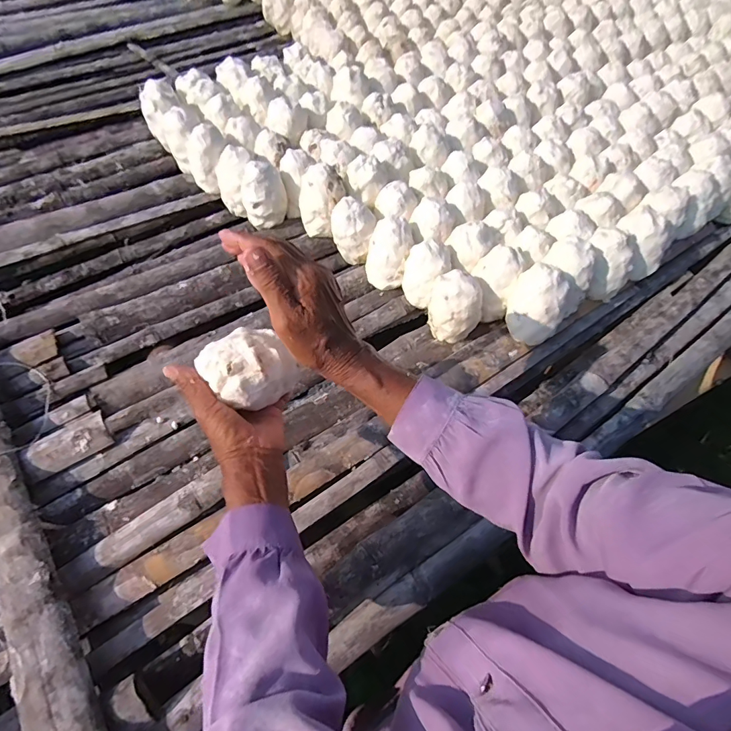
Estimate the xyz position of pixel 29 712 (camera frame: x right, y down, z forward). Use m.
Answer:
(-0.303, 0.315, 0.387)

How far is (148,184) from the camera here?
34.67 inches

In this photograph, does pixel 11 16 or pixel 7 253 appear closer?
pixel 7 253

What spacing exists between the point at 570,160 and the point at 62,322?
926 mm

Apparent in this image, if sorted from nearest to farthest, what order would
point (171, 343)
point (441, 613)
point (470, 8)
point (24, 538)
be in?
point (24, 538) → point (171, 343) → point (441, 613) → point (470, 8)

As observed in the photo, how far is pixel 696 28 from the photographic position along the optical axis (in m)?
1.053

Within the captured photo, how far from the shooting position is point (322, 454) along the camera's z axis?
570 millimetres

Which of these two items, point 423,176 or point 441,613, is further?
point 441,613

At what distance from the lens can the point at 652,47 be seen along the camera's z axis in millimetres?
1012

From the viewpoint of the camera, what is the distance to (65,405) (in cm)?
63.0

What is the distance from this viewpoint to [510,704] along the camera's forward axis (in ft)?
0.696

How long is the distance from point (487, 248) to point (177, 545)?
1.994 ft

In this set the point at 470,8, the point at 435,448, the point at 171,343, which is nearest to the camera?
the point at 435,448

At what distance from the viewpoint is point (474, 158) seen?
0.837 meters

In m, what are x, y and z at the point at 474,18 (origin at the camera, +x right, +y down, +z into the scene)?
(0.269, -0.848, 1.108)

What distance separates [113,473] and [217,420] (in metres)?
0.263

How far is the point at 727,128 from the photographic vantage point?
825 millimetres

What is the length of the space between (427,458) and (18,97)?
1255mm

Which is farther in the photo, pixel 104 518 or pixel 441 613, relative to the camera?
pixel 441 613

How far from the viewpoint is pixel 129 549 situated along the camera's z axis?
50.3cm

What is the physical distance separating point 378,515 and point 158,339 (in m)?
0.452

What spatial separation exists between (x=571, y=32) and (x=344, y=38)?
53.2cm

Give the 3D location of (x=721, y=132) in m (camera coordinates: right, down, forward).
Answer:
(0.676, -0.438, 0.824)
